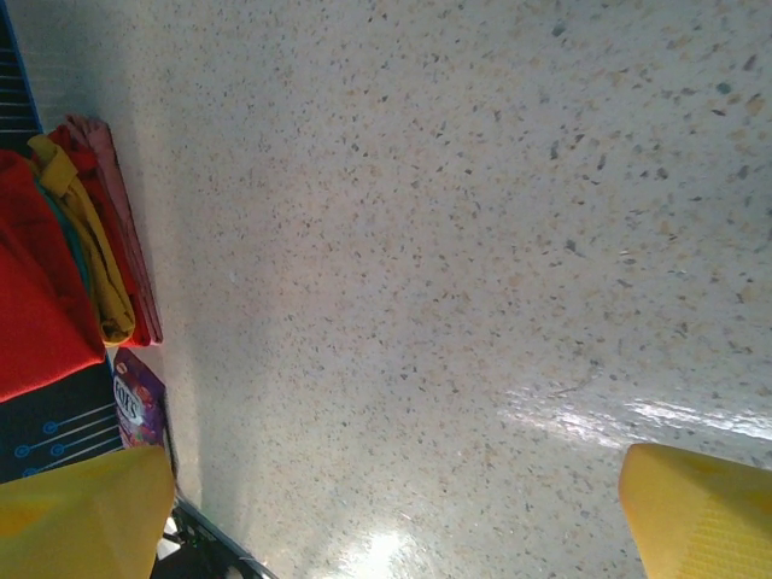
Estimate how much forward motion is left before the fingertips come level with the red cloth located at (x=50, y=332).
29.3 cm
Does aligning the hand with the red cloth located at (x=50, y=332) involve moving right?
no
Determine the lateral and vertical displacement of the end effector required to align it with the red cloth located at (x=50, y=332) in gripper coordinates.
left by 30.8 cm, then down by 14.5 cm
